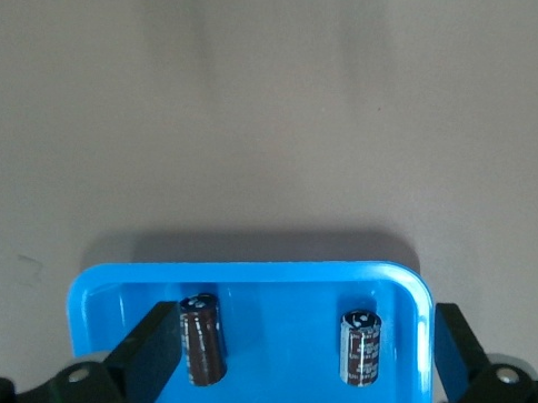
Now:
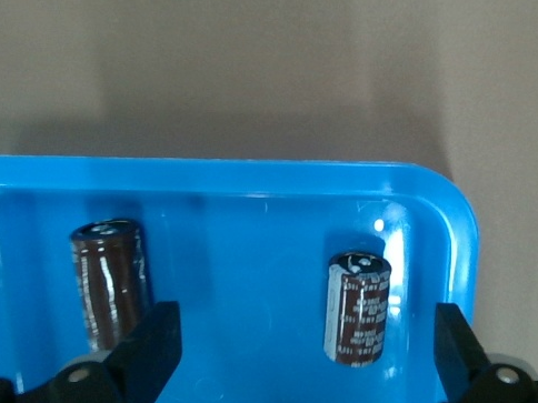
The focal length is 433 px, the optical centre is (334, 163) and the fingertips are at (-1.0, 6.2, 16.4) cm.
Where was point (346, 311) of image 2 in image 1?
[353, 352]
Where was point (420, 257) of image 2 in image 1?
[399, 316]
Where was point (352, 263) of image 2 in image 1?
[355, 320]
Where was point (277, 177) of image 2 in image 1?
[307, 273]
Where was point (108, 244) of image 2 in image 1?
[201, 315]
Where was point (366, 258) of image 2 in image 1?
[364, 315]
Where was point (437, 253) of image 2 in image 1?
[409, 315]
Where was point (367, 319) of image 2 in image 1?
[366, 356]
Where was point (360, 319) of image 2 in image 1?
[362, 356]
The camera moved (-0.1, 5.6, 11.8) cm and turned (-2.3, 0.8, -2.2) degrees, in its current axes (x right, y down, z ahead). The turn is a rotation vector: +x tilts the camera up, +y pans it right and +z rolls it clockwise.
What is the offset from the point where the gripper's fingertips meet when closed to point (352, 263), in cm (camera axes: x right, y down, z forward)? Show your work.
Same point in image 1: (355, 320)
Lens distortion: small
Without the rotation = (355, 320) rotated by (2.3, -0.8, 2.2) degrees = (343, 301)
Parallax in y = 301 - 263 = 38 px
Pixels from centre = 301 - 163 = 138 px
Depth = (focal length * move down - pixels from centre * move ahead) / parallax = (433 * 5.6 - 138 * 11.8) / 38 = (2424.8 - 1628.4) / 38 = 796.4 / 38 = 21.0 cm
Right of the camera = (x - centre x) * depth / focal length = (352 - 334) * 21.0 / 433 = 0.9 cm
Down from the camera = (y - centre y) * depth / focal length = (263 - 163) * 21.0 / 433 = 4.8 cm
From the fingertips = (right, down, depth) - fingertips = (0.9, 4.8, 21.0) - (-1.0, 6.2, 16.4) = (1.9, -1.4, 4.6) cm
Between the fingers? no
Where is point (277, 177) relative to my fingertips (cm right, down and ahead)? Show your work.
Same point in image 1: (307, 273)
Lens distortion: small
Without the rotation = (307, 273) rotated by (2.3, -0.8, 2.2) degrees = (297, 254)
Parallax in y = 254 - 177 = 77 px
Pixels from centre = 254 - 163 = 91 px
Depth = (focal length * move down - pixels from centre * move ahead) / parallax = (433 * 5.6 - 91 * 11.8) / 77 = (2424.8 - 1073.8) / 77 = 1351 / 77 = 17.5 cm
Right of the camera = (x - centre x) * depth / focal length = (277 - 334) * 17.5 / 433 = -2.3 cm
Down from the camera = (y - centre y) * depth / focal length = (177 - 163) * 17.5 / 433 = 0.6 cm
From the fingertips = (right, down, depth) - fingertips = (-2.3, 0.6, 17.5) - (-1.0, 6.2, 16.4) = (-1.3, -5.6, 1.1) cm
Between the fingers? no
